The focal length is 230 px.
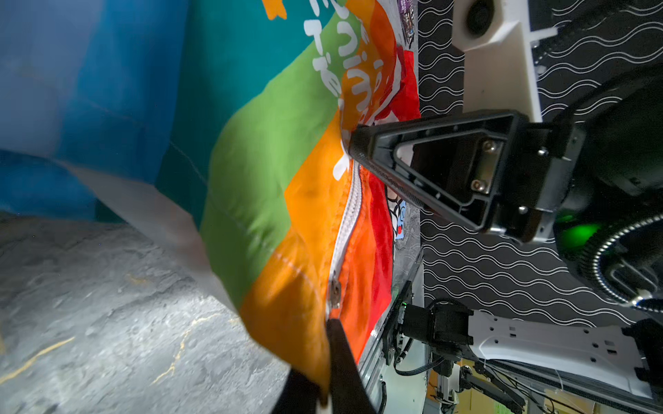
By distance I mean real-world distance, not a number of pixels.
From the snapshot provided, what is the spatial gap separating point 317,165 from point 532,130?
122 mm

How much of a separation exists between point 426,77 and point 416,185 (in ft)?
2.235

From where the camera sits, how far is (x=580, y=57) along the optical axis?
1.632ft

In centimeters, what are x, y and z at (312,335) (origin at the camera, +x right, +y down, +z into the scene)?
(-0.5, 4.1, 7.3)

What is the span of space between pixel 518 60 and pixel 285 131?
146mm

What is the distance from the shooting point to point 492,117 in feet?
0.406

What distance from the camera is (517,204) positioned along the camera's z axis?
5.12 inches

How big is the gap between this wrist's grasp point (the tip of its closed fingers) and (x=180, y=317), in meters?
0.095

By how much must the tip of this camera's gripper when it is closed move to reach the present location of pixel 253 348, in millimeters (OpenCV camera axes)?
(-57, 62, 88)

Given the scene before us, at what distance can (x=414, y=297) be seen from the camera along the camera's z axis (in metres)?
0.664

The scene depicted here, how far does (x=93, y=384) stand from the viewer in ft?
0.342

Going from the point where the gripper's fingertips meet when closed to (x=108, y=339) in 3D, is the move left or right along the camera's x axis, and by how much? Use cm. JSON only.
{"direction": "left", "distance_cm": 10.2}

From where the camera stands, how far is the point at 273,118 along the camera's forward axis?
8.7 cm

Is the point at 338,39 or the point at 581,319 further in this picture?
the point at 581,319

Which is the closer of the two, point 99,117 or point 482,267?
point 99,117

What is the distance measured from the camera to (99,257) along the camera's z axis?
0.105m

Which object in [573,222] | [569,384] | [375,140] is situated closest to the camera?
[375,140]

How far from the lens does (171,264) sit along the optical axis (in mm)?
130

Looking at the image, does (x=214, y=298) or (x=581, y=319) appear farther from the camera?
(x=581, y=319)

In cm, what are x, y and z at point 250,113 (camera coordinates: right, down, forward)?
(-2.6, -2.7, 8.0)

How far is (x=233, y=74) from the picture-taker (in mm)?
80

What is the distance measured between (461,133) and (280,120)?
0.099 metres

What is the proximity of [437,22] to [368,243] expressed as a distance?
0.735m

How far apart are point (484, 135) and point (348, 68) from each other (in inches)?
3.68

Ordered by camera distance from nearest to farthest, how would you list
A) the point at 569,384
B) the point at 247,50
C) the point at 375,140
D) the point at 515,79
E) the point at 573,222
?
the point at 247,50 → the point at 375,140 → the point at 515,79 → the point at 573,222 → the point at 569,384

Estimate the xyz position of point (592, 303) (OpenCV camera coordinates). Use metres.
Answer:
(0.638, 0.241, 0.553)

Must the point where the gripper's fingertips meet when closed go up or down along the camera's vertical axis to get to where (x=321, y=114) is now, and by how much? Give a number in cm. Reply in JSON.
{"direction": "up", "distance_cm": 9.0}
